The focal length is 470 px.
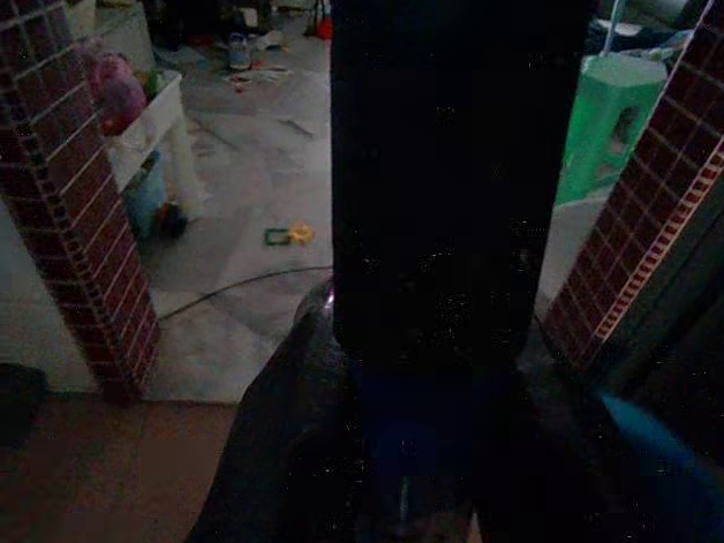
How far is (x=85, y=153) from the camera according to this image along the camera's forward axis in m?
0.664

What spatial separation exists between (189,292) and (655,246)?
0.944m

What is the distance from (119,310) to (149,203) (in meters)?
0.466

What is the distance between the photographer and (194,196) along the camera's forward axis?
49.99 inches

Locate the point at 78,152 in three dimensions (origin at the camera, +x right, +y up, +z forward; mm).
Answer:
(-393, 165, 646)

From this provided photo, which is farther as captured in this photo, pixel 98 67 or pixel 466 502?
pixel 98 67

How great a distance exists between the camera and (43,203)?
59.3 cm

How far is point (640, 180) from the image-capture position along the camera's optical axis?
2.478 feet

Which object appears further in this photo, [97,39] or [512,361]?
[97,39]

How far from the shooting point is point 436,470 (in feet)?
0.223

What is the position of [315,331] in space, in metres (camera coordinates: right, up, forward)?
(-0.007, -0.009, 0.069)

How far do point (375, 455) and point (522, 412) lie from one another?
0.83 inches

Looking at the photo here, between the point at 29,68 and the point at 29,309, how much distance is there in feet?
1.273

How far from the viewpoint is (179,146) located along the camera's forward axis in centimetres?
116.4

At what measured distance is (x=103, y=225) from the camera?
2.380 feet

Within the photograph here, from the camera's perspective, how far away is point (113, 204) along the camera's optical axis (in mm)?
758

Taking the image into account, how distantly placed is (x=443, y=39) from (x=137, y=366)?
3.120 feet

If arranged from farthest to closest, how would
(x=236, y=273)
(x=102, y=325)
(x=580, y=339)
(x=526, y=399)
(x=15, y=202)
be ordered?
(x=236, y=273) → (x=580, y=339) → (x=102, y=325) → (x=15, y=202) → (x=526, y=399)

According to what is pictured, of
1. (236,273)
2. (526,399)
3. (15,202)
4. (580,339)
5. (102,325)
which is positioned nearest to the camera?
(526,399)

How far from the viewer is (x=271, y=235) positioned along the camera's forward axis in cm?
127.7

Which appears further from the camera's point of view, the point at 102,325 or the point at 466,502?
the point at 102,325

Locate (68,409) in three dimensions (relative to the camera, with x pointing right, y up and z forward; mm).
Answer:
(-545, -257, 869)

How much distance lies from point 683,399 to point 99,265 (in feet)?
3.412
